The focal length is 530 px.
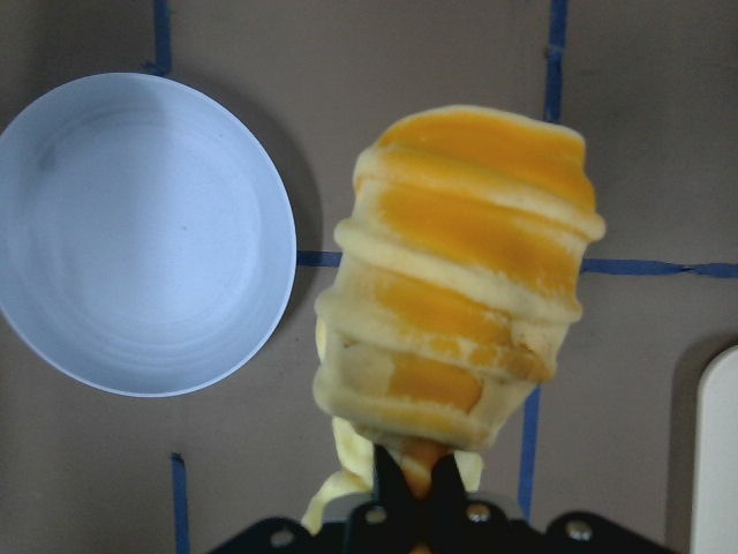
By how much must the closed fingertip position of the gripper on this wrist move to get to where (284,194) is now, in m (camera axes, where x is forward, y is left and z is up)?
(0.158, 0.065, 0.107)

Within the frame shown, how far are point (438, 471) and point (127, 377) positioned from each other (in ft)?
0.938

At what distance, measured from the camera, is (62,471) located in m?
0.386

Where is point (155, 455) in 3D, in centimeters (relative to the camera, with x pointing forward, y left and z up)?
(38.1, 15.8, -13.0)

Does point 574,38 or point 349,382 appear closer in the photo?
point 349,382

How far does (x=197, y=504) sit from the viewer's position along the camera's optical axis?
15.22 inches

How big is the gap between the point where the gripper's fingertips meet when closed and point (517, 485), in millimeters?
250

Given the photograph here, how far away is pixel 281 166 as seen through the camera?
1.128ft

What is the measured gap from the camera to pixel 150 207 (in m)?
0.349

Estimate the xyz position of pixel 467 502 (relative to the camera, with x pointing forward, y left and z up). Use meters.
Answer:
(0.118, -0.020, -0.051)

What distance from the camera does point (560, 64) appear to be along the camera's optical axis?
12.82 inches

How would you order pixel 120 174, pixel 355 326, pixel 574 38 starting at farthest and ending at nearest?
pixel 120 174 → pixel 574 38 → pixel 355 326

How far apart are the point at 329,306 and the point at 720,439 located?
0.355 m

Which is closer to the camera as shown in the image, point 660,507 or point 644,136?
point 644,136

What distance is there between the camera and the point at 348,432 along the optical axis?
0.131 m

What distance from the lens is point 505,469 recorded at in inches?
14.70

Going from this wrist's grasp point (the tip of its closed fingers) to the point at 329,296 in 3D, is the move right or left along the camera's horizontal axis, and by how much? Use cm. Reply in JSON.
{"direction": "left", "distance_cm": 2.2}

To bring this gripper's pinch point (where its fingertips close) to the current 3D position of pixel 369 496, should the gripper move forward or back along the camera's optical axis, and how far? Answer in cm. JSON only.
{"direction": "back", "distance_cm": 2.7}

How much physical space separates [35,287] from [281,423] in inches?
7.36

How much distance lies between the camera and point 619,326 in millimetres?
353

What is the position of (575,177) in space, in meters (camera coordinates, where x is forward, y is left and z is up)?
(0.128, -0.048, 0.023)

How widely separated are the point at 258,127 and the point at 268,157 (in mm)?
37

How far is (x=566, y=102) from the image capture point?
12.97 inches

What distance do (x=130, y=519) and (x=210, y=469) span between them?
0.075 metres

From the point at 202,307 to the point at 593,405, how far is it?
0.899ft

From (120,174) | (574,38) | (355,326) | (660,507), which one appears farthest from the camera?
(660,507)
